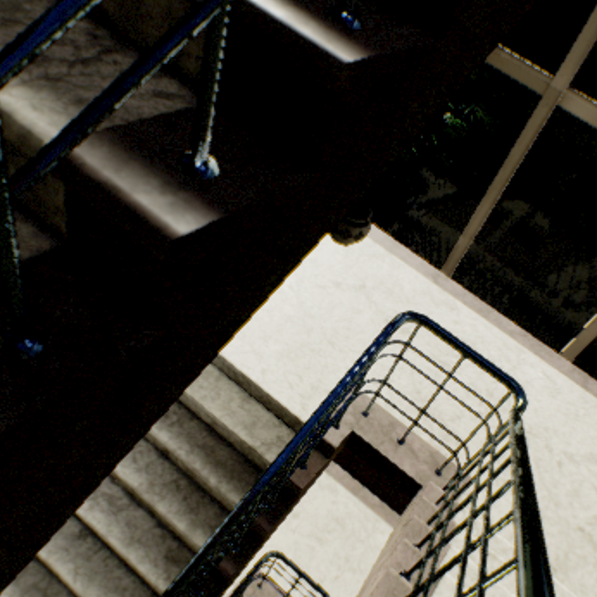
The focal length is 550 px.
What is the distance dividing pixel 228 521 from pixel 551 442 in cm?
269

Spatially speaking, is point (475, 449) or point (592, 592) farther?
point (475, 449)

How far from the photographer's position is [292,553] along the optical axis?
6.40 meters

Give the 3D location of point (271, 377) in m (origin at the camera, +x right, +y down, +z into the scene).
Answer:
(-0.18, 0.56, 3.79)

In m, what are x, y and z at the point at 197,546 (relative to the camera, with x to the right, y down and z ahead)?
(-0.63, 1.57, 3.32)

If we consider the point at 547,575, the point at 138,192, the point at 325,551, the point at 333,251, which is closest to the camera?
the point at 138,192

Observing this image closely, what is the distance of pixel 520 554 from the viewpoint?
3.22 feet

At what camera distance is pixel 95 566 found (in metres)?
3.40

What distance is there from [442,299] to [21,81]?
447 cm

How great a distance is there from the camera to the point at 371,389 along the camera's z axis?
396cm

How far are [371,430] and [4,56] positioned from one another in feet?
11.2

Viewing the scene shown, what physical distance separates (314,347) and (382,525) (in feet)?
13.2

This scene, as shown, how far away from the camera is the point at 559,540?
134 inches

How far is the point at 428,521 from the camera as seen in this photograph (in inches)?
110

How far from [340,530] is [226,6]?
275 inches

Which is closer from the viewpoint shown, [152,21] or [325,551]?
[152,21]

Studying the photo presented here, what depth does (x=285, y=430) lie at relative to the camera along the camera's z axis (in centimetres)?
371

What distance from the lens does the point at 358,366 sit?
292cm

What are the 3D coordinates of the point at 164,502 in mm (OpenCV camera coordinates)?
(-859, 1337, 3472)

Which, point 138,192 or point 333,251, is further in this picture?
point 333,251

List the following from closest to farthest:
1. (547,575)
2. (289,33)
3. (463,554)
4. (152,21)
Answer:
(289,33) < (547,575) < (152,21) < (463,554)

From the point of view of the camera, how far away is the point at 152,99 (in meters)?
0.94

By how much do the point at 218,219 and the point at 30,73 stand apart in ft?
1.26
